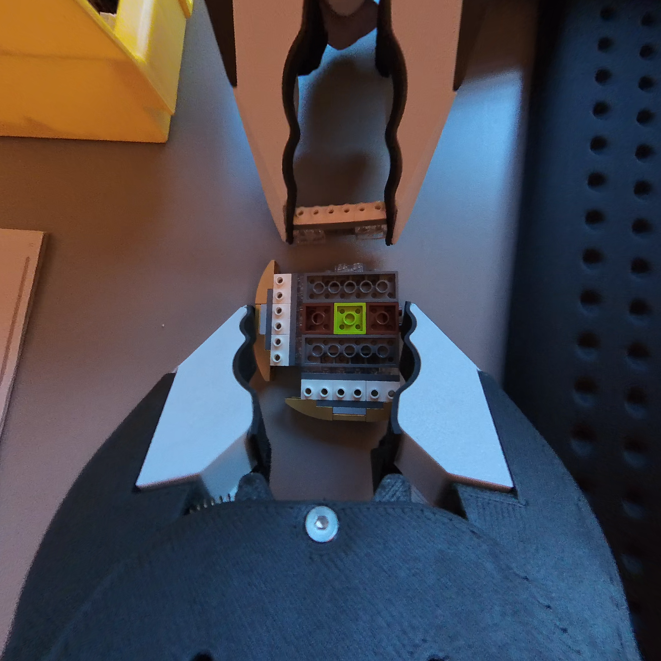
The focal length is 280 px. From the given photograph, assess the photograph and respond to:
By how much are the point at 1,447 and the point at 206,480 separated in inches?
6.40

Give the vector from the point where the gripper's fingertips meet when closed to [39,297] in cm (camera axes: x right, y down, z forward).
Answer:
(-16.0, -0.4, 0.1)

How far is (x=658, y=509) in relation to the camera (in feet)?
0.40

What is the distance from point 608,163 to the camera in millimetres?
146

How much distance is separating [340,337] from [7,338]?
0.582 ft

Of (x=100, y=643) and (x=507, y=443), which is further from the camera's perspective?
(x=507, y=443)

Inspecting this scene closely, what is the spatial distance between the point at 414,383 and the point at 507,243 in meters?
0.13

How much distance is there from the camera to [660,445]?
12.5 cm

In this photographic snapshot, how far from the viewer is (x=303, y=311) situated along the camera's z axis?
13.9 cm

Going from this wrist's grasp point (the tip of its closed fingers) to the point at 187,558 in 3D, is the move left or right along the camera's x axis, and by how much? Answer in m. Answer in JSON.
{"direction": "left", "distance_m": 0.023}

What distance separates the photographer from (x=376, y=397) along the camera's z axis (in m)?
0.13

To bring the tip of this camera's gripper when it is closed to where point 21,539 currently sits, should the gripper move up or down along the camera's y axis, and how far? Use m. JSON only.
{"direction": "down", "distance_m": 0.117}

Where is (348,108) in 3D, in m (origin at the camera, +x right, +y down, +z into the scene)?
(0.011, -0.139, 0.173)

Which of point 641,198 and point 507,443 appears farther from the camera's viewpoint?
point 641,198

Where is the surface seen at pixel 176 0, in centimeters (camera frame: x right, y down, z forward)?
(-7.8, -16.8, 14.1)

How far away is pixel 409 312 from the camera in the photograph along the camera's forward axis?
0.12 m

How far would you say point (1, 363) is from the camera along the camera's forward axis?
14.6 centimetres

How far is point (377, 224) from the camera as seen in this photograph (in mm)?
143

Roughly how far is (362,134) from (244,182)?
0.257ft

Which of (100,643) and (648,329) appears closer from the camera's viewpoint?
(100,643)

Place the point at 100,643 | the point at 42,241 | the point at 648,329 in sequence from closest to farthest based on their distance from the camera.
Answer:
the point at 100,643, the point at 648,329, the point at 42,241

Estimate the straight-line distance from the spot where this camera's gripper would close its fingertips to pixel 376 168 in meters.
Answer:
0.09

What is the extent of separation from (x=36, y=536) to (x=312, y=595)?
0.589 ft

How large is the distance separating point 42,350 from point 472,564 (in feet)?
0.68

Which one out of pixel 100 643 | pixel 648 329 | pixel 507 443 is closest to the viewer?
pixel 100 643

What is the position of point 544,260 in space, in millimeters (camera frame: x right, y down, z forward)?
(111, -36, 143)

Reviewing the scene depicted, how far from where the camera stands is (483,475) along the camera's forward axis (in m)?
0.06
